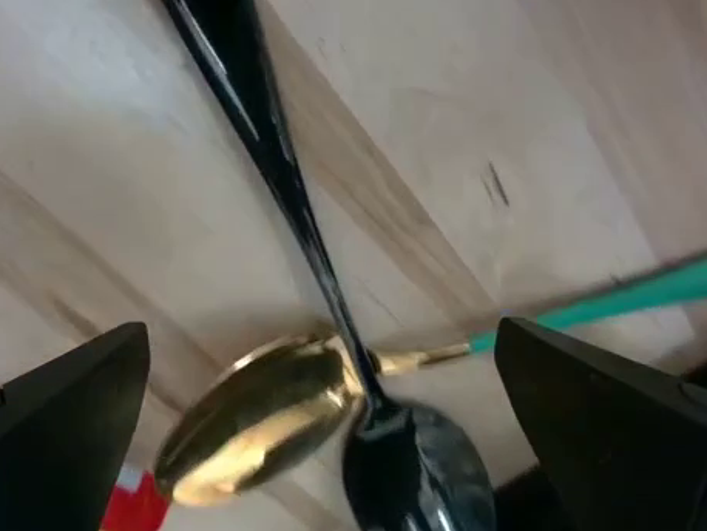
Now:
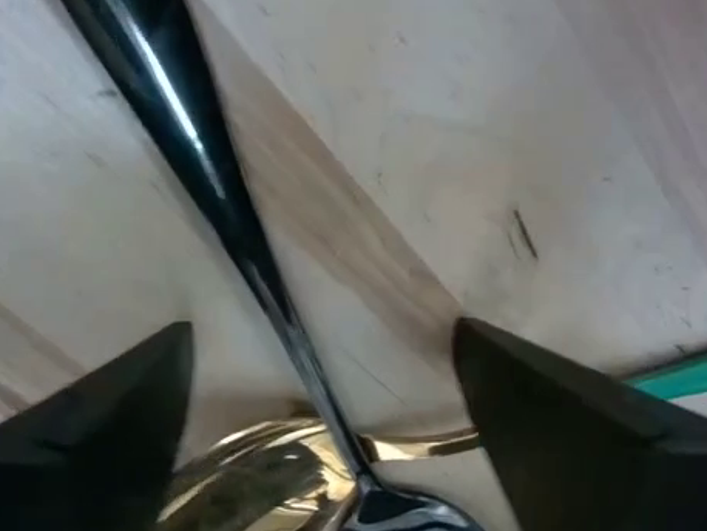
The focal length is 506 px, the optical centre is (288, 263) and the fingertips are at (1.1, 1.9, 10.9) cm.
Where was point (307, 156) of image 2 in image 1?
[338, 122]
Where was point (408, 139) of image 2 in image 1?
[411, 109]
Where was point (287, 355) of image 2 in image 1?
[313, 282]
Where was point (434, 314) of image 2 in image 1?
[430, 250]
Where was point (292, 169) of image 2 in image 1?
[326, 131]
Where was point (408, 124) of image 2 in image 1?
[410, 97]
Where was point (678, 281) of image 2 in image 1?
[612, 224]
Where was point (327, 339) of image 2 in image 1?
[345, 270]
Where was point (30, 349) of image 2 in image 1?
[101, 278]
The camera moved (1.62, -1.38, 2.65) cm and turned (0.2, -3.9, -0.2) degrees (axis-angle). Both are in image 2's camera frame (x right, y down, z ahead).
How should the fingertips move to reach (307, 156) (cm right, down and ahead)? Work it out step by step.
In image 1: (338, 122)
Lens distortion: small
With the camera's turn undone = (338, 122) rotated by (-0.2, 3.9, 0.2) degrees = (373, 123)
Parallax in x = 373 − 307 = 66 px
Pixels from centre = 373 − 288 = 85 px
Depth = (focal length × move right − pixels from centre × move ahead) ÷ parallax = (506 × 1.62 − 85 × 2.65) ÷ 66 = (819.72 − 225.25) ÷ 66 = 594.47 ÷ 66 = 9.0 cm
Right of the camera = (x − centre x) × depth ÷ focal length = (307 − 288) × 9.0 ÷ 506 = 0.3 cm
Down from the camera = (y − centre y) × depth ÷ focal length = (156 − 263) × 9.0 ÷ 506 = -1.9 cm
From the fingertips = (right, down, depth) − fingertips = (0.3, -1.9, 9.0) − (1.1, 1.9, 10.9) = (-0.8, -3.8, -1.9) cm
Between the fingers? no
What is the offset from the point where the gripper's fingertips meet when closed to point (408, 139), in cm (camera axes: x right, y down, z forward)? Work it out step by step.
In image 1: (411, 109)
Lens distortion: small
With the camera's turn undone = (411, 109) rotated by (-0.2, 3.9, 0.2) degrees = (449, 108)
Parallax in x = 449 − 408 = 41 px
Pixels from centre = 449 − 288 = 161 px
Depth = (focal length × move right − pixels from centre × move ahead) ÷ parallax = (506 × 1.62 − 161 × 2.65) ÷ 41 = (819.72 − 426.65) ÷ 41 = 393.07 ÷ 41 = 9.6 cm
Right of the camera = (x − centre x) × depth ÷ focal length = (408 − 288) × 9.6 ÷ 506 = 2.3 cm
Down from the camera = (y − centre y) × depth ÷ focal length = (139 − 263) × 9.6 ÷ 506 = -2.4 cm
From the fingertips = (right, down, depth) − fingertips = (2.3, -2.4, 9.6) − (1.1, 1.9, 10.9) = (1.2, -4.3, -1.3) cm
Between the fingers? no
